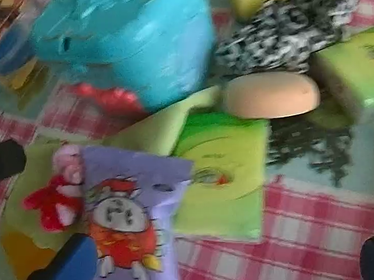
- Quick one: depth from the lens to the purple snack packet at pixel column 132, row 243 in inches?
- approximately 5 inches
